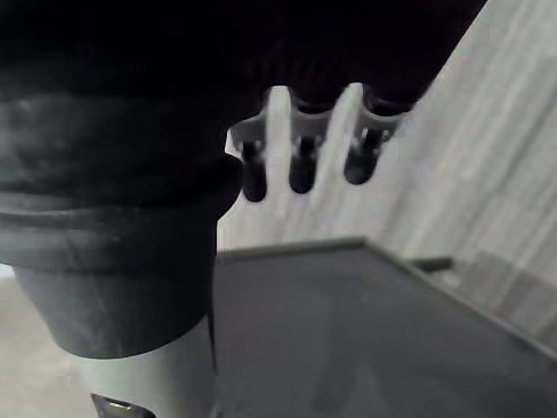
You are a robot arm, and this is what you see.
I'd like the distance from the camera to point (498,258).
It's roughly 57.3 centimetres from the lens.
What distance is point (495,364) from the camera at?
It's roughly 30.5 centimetres from the lens.
Which one is less deep in the scene, point (136,362) or point (487,193)?
It's point (136,362).
Kindly provide the distance between point (136,362) and point (432,250).
Around 67.9 centimetres, point to point.
what is distance of point (541,198) to the camera
Roughly 52.3 centimetres.
What distance is point (432,250) from the camera at?
Roughly 65.8 centimetres from the viewpoint.
What distance is point (371,165) from the camera at?
Approximately 16.3 centimetres.
In three-dimensional space, how far apart are point (498,258) and point (495,364)?
They're about 32.3 centimetres apart.
